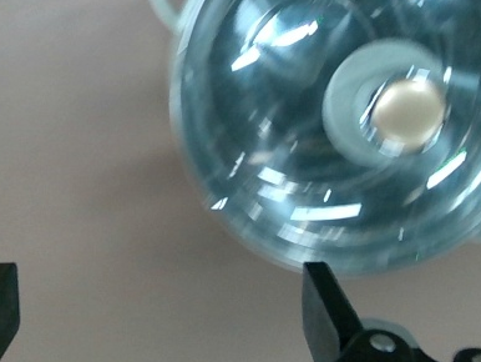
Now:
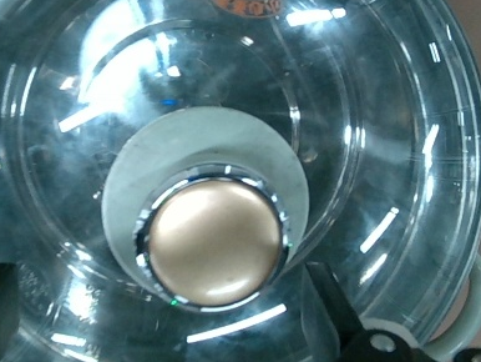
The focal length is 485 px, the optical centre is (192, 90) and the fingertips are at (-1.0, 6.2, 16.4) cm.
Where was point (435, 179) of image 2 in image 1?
out of view
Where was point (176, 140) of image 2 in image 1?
[377, 59]
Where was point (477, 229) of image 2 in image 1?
out of view
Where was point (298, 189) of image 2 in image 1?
[442, 89]
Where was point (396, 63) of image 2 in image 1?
out of view
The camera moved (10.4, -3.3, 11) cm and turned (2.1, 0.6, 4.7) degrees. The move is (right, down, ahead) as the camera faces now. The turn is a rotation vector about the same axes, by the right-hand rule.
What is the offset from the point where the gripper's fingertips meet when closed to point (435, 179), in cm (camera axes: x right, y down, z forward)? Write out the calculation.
In image 1: out of view, so can't triangulate
Depth ≈ 20.3 cm
Right of the camera = (x − centre x) × depth / focal length = (435 − 192) × 20.3 / 485 = 10.2 cm
Down from the camera = (y − centre y) × depth / focal length = (179 − 90) × 20.3 / 485 = 3.7 cm
From the fingertips = (right, down, depth) − fingertips = (10.2, 3.7, 20.3) − (-1.0, 6.2, 16.4) = (11.2, -2.5, 3.9) cm
If I closed now, would that point be between the fingertips? no
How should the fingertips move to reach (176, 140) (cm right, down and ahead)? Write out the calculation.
In image 1: (377, 59)
Lens distortion: small
With the camera's turn undone = (377, 59) rotated by (-2.1, -0.6, -4.7) degrees = (368, 62)
Disparity in x = 368 − 176 = 192 px
Pixels from centre = 368 − 192 = 176 px
Depth = (focal length × move right − pixels from centre × move ahead) / disparity = (485 × 10.4 − 176 × 11) / 192 = (5044 − 1936) / 192 = 3108 / 192 = 16.2 cm
Right of the camera = (x − centre x) × depth / focal length = (176 − 192) × 16.2 / 485 = -0.5 cm
Down from the camera = (y − centre y) × depth / focal length = (140 − 90) × 16.2 / 485 = 1.7 cm
From the fingertips = (right, down, depth) − fingertips = (-0.5, 1.7, 16.2) − (-1.0, 6.2, 16.4) = (0.5, -4.5, -0.2) cm
If I closed now, would that point be between the fingertips? no
